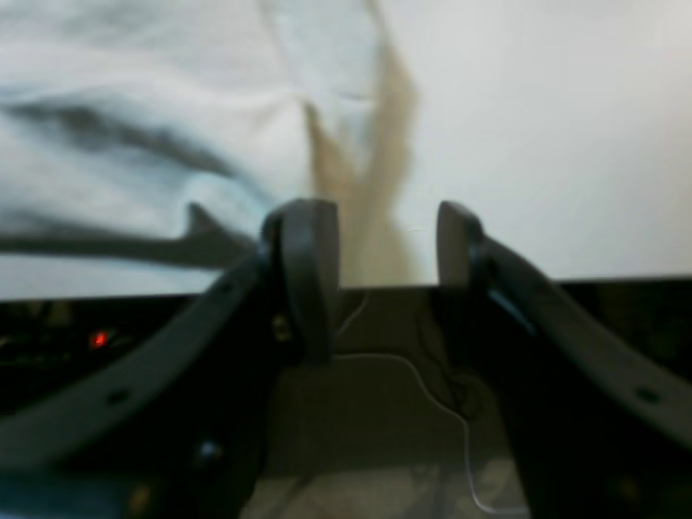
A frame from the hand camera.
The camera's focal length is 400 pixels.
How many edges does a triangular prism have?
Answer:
A triangular prism has nine edges.
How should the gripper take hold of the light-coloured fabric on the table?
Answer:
Pinch a raised fold gently.
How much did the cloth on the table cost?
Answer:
The cost of the cloth cannot be determined from the photo.
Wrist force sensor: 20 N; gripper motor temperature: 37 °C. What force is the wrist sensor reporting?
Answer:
The wrist force sensor is reporting 20 N.
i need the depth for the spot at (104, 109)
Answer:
0.164m.
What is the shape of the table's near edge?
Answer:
A straight line.
